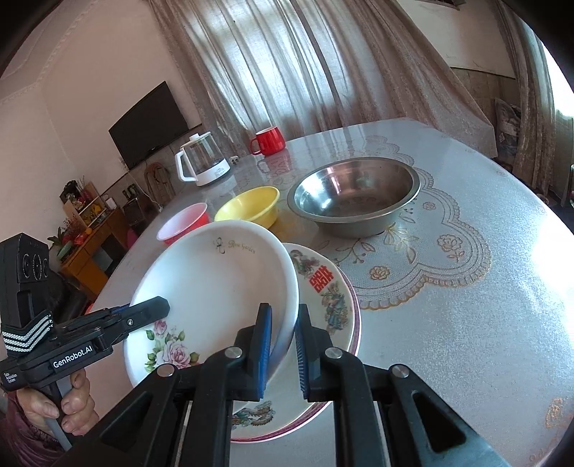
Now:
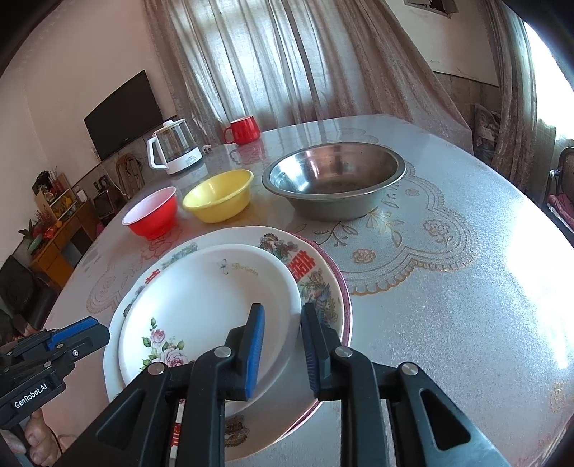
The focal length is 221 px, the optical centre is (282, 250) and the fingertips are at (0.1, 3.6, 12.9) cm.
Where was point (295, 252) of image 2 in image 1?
[316, 266]
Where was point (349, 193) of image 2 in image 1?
[366, 216]
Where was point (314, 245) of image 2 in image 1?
[334, 262]
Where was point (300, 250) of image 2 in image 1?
[321, 265]
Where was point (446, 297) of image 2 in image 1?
[452, 312]
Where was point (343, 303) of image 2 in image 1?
[354, 312]
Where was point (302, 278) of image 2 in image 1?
[322, 289]
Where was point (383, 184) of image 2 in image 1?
[399, 204]
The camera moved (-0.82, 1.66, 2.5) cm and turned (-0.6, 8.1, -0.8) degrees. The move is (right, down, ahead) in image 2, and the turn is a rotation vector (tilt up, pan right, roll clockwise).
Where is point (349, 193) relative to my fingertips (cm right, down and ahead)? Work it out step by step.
Same point in image 1: (366, 216)
Lens distortion: small
With the camera's turn undone = (366, 216) rotated by (0.6, -8.1, 0.8) degrees = (332, 216)
Shift in y = 216 − 193 = 23 px
Pixels from centre = 216 − 250 = -34 px
Depth = (focal length × move down − pixels from centre × move ahead) / shift = (221 × 1.66 − (-34) × 2.5) / 23 = (366.86 − (-85)) / 23 = 451.86 / 23 = 19.6 cm
Right of the camera ≈ 6.3 cm
Down from the camera ≈ -5.4 cm
From the fingertips = (right, down, depth) − fingertips = (6.3, -5.4, 19.6) − (0.1, 3.6, 12.9) = (6.2, -9.0, 6.7) cm
Between the fingers? no
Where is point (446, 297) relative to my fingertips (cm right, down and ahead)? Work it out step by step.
Same point in image 1: (452, 312)
Lens distortion: too large to triangulate
Depth ≈ 14.2 cm
Right of the camera ≈ 13.6 cm
Down from the camera ≈ 3.9 cm
From the fingertips = (right, down, depth) − fingertips = (13.6, 3.9, 14.2) − (0.1, 3.6, 12.9) = (13.5, 0.3, 1.3) cm
Between the fingers? no
